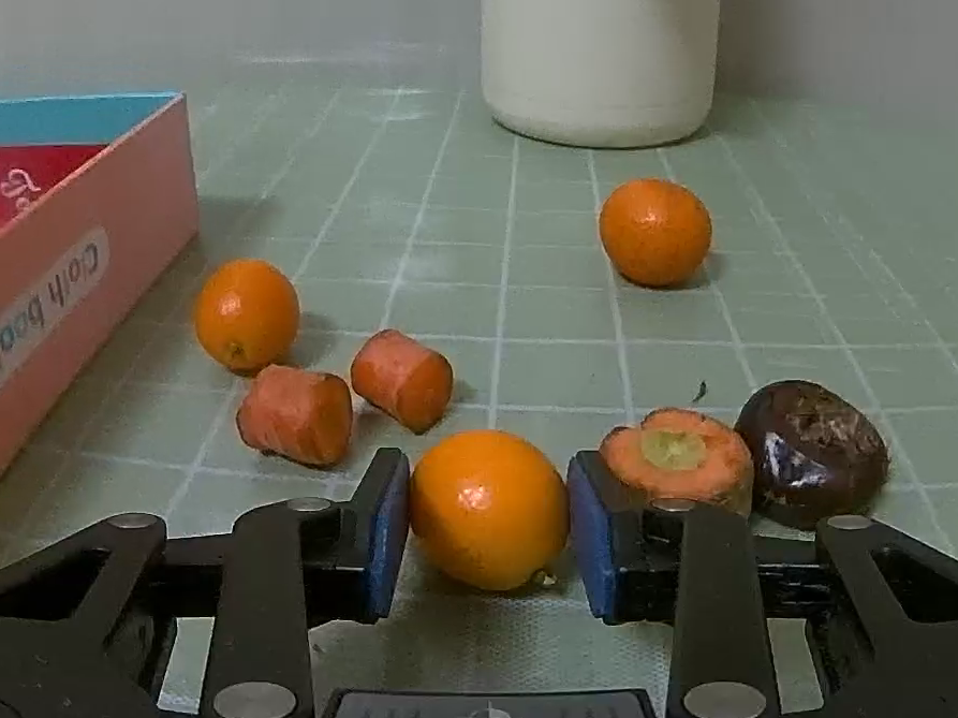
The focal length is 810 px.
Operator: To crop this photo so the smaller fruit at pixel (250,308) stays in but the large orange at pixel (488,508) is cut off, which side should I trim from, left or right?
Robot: right
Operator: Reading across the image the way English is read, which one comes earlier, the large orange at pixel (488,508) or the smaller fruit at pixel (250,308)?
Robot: the smaller fruit
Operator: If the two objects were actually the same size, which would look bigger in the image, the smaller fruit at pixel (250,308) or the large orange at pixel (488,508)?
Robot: the large orange
